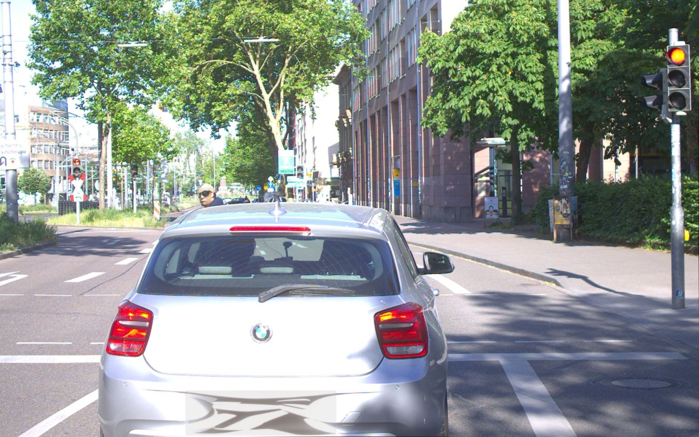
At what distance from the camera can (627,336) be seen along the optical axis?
1325 centimetres

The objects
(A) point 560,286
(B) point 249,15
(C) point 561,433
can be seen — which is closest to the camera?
(C) point 561,433

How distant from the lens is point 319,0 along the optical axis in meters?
75.9

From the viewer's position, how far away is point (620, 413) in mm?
8523

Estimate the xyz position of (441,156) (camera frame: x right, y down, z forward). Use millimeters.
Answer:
(4773, -2917, 63156)

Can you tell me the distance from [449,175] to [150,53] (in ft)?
52.2

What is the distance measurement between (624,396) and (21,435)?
4.40m

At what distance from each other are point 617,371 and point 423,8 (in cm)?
6016

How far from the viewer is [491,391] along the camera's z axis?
9.37m

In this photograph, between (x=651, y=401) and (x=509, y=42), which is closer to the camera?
(x=651, y=401)

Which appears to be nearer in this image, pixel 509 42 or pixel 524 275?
pixel 524 275

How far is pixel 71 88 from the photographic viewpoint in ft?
202

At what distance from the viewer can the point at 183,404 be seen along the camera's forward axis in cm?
616

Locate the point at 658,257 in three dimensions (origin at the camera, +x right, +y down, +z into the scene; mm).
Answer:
(6445, 888, 25808)

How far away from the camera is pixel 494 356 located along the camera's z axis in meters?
11.5

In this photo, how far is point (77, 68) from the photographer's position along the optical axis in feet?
208

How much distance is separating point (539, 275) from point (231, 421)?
17598 millimetres

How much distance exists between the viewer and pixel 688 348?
12.3 m

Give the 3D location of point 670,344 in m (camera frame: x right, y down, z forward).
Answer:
(3.26, 1.30, 12.57)

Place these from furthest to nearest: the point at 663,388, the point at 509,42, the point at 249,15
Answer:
the point at 249,15
the point at 509,42
the point at 663,388

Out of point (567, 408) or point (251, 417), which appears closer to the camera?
point (251, 417)

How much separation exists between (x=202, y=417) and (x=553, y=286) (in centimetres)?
1507

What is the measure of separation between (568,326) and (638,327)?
81 cm
